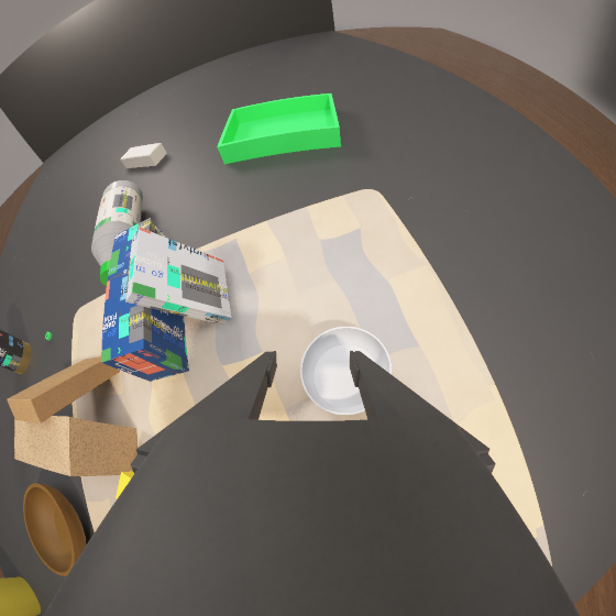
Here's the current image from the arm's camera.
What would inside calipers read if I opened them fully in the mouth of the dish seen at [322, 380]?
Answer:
6cm.
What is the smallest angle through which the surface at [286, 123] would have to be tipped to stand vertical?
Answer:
90 degrees.
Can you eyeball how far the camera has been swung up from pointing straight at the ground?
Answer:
26 degrees.
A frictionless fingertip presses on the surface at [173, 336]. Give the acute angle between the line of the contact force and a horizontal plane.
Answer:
0 degrees.
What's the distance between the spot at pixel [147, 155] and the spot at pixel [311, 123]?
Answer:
26cm.
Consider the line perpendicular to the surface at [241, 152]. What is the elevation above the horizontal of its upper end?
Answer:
0 degrees.
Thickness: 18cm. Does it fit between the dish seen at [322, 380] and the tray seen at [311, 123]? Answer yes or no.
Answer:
Yes.
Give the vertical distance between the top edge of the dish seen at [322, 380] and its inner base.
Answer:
2cm.
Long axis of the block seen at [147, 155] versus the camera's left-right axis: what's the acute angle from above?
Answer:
19 degrees.
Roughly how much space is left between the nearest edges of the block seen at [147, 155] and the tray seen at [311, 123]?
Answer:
12cm.
